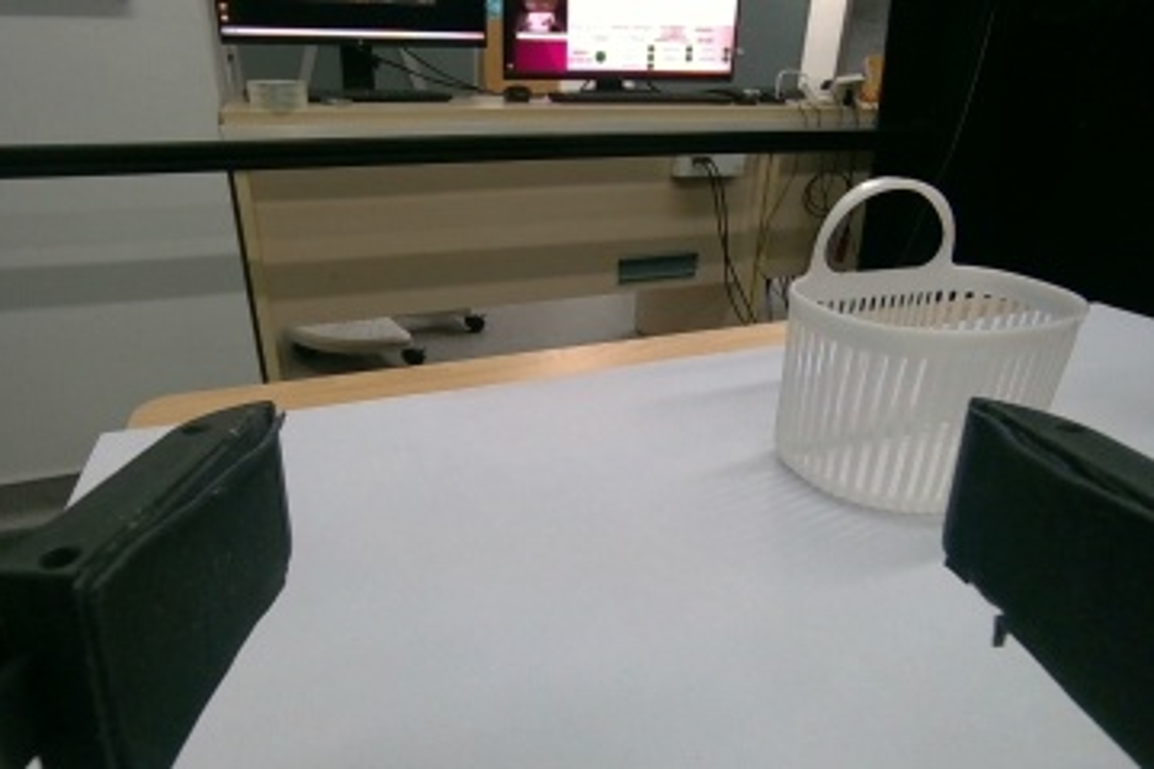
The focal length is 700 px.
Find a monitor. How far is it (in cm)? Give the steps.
Position in the image: (601, 40)
Endpoints: (504, 44), (735, 44)
Span in the image = 735 - 504 = 231 px
Actual span ≈ 59.5 cm
Distance = focal length × actual span / span in the image = 700 × 59.5 / 231 = 180.3 cm
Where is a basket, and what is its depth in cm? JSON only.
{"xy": [931, 334], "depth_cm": 28.3}
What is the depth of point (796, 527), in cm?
31.7
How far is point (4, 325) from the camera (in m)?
1.23
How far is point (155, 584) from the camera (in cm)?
6.0
